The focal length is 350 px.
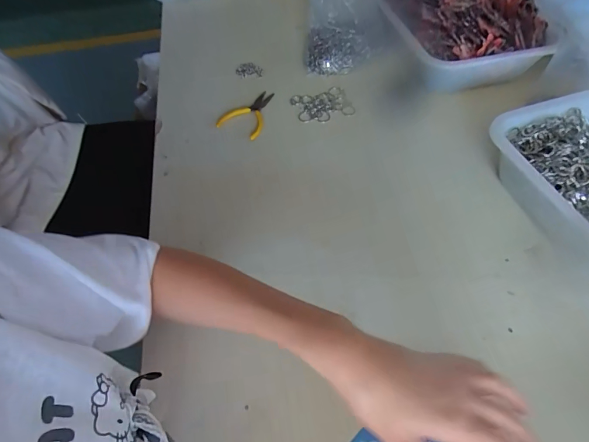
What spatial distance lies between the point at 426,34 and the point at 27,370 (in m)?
0.67

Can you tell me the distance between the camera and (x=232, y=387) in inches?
14.07

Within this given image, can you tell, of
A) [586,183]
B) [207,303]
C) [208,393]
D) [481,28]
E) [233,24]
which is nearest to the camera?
[207,303]

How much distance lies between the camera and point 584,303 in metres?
0.41

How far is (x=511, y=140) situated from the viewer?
0.48m

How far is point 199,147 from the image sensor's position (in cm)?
57.1

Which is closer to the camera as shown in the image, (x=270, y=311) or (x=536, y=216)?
(x=270, y=311)

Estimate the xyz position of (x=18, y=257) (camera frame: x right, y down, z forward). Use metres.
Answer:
(-0.184, 0.024, 0.226)

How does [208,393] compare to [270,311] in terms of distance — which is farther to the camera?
[208,393]

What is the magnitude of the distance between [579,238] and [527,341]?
132mm

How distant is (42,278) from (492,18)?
0.71 metres

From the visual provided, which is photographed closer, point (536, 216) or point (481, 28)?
point (536, 216)

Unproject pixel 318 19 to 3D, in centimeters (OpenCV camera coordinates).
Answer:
(4.1, -36.0, 62.2)

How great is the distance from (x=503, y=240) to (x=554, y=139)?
143 mm

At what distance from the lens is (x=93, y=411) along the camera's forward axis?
0.24 m

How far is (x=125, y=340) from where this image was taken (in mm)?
324

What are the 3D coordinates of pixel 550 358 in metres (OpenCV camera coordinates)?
(0.266, 0.143, 0.389)

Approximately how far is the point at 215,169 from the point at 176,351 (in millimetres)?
283

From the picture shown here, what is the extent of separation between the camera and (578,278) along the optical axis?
1.345 ft

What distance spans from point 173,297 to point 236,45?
0.75 metres

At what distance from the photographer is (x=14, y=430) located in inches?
7.57

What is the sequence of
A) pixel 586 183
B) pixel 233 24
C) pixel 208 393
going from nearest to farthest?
1. pixel 208 393
2. pixel 586 183
3. pixel 233 24

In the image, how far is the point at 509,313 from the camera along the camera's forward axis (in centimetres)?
41.4
